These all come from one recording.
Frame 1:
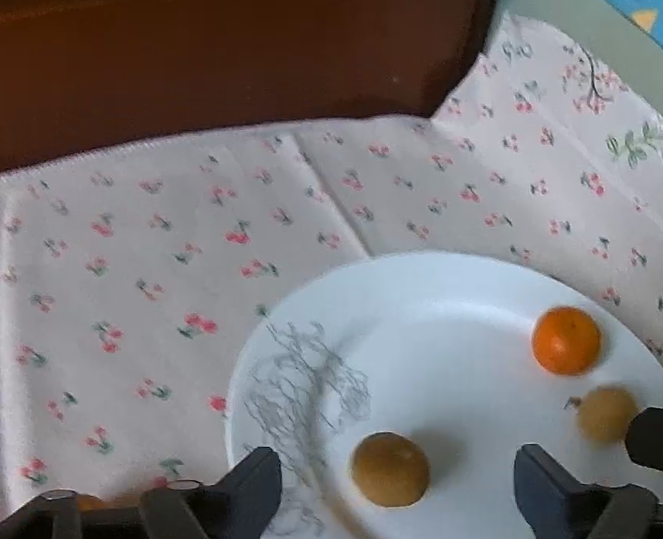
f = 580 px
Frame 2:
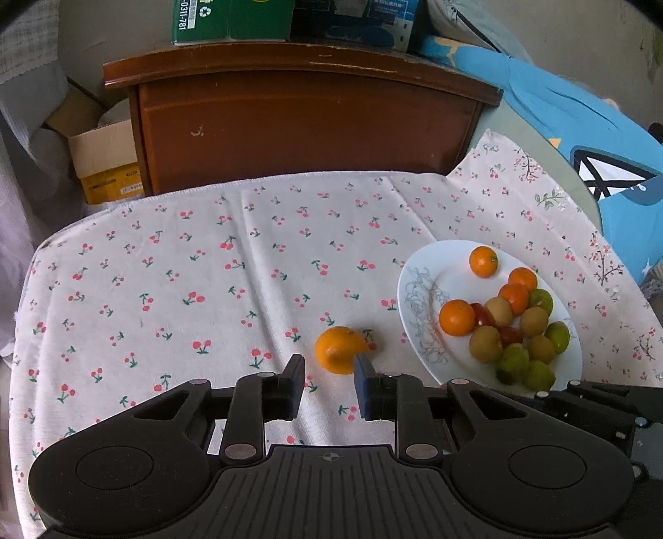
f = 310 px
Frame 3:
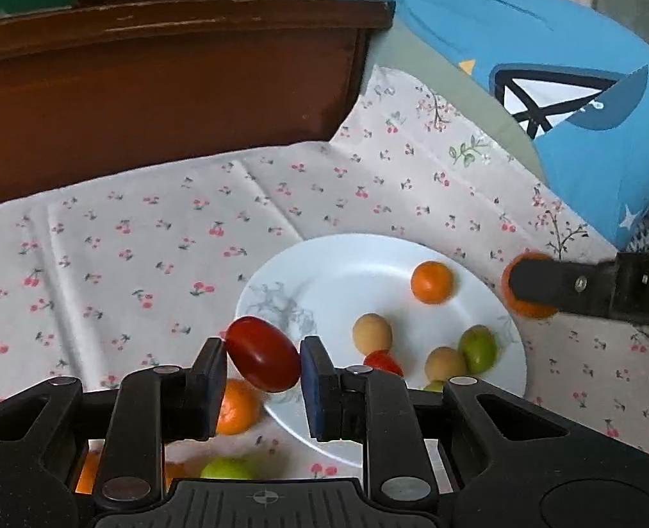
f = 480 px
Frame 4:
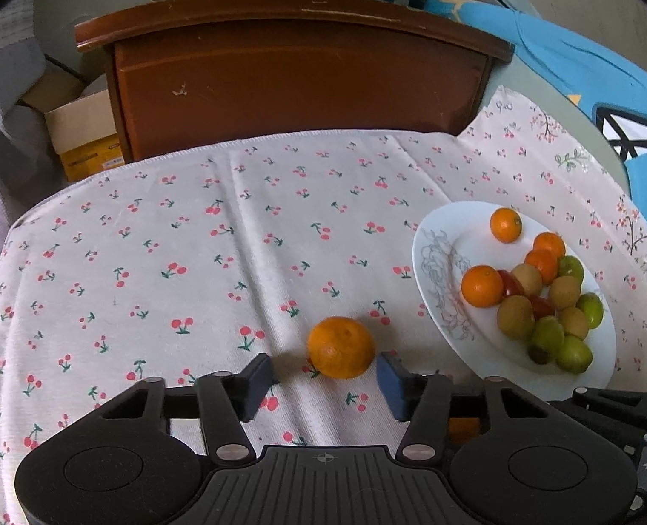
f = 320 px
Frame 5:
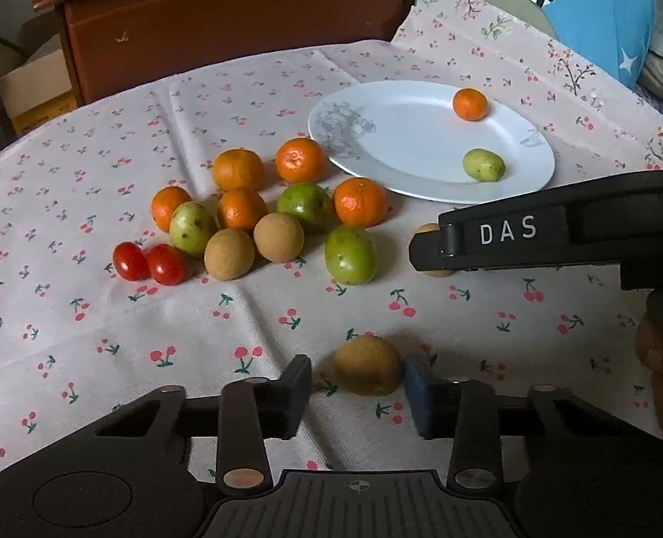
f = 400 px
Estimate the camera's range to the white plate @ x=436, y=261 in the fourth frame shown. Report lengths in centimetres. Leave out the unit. 22.0
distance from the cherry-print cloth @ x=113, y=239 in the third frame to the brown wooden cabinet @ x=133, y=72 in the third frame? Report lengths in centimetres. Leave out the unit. 14.4
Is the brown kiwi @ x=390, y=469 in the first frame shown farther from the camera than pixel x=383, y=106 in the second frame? Nope
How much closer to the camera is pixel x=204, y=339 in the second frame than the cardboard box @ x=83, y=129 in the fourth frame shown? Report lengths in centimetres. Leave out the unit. 11.4
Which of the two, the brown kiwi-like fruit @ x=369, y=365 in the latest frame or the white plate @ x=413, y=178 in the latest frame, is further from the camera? white plate
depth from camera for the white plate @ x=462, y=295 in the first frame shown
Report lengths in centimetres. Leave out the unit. 28.5
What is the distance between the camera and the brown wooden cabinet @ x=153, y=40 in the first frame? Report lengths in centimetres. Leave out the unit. 32.1
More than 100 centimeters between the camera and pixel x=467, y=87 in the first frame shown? Nope
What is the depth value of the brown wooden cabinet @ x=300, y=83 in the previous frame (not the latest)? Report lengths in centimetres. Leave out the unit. 29.4
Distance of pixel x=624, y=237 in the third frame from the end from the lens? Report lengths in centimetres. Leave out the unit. 33.5
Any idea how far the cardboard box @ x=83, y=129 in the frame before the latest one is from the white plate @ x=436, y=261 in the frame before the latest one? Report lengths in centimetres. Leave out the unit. 47.2
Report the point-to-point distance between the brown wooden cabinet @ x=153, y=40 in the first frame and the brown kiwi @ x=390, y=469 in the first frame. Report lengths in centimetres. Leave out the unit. 27.8
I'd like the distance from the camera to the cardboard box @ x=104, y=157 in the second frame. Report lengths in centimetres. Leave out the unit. 34.2
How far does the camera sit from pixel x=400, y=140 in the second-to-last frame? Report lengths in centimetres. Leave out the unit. 35.8
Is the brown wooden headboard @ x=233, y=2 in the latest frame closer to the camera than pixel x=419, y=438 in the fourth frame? Nope
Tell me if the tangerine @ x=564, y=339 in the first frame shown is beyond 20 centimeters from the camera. Yep
